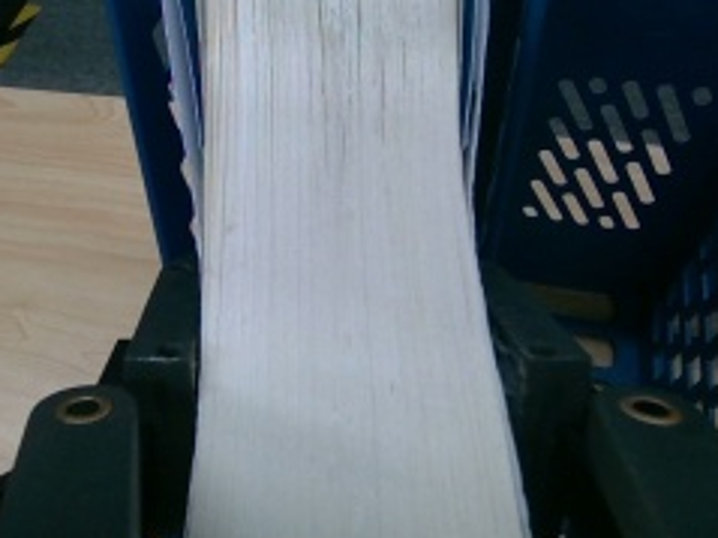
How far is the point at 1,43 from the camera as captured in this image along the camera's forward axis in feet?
4.587

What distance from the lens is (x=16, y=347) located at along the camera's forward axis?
1.135 ft

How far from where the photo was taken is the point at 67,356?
1.122 ft

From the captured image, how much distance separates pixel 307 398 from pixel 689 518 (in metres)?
0.038

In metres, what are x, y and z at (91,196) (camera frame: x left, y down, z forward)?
(0.171, -0.046, 0.398)

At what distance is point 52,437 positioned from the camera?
0.202ft

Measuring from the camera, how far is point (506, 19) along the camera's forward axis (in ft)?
0.715

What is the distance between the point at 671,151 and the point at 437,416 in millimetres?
220

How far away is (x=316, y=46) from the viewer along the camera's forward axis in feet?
0.303

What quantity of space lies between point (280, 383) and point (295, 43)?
49mm

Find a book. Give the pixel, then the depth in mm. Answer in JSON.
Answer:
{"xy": [340, 272], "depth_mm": 83}

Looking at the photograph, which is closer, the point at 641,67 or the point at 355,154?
the point at 355,154

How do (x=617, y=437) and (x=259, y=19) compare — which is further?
(x=259, y=19)

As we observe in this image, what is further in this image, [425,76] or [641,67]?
[641,67]

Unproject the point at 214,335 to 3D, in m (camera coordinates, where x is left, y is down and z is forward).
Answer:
(0.018, 0.008, 0.079)

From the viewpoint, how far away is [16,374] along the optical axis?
0.338m

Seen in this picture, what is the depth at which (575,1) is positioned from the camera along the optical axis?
0.214 meters

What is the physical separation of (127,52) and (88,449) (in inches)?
3.91
